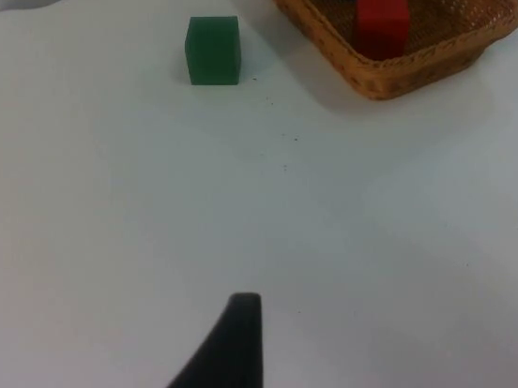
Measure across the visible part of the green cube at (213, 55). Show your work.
Physical size ~ 6.7 cm
Edge pixels: (213, 17), (213, 84)
Size in pixels = 84 - 17 = 67 px
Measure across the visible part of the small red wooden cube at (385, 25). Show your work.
Physical size ~ 5.1 cm
Edge pixels: (355, 25), (408, 25)
Size in pixels = 408 - 355 = 53 px
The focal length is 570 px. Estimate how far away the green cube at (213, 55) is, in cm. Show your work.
Distance from the camera = focal length * physical size / size in pixels = 570 * 6.7 / 67 = 57.0 cm
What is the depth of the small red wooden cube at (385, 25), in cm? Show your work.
Distance from the camera = focal length * physical size / size in pixels = 570 * 5.1 / 53 = 54.8 cm
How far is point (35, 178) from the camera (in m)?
0.520
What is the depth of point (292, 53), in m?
0.624
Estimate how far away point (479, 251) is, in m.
0.458
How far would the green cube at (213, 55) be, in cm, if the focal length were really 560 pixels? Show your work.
Distance from the camera = focal length * physical size / size in pixels = 560 * 6.7 / 67 = 56.0 cm
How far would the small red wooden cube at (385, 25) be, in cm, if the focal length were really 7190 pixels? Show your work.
Distance from the camera = focal length * physical size / size in pixels = 7190 * 5.1 / 53 = 691.9 cm
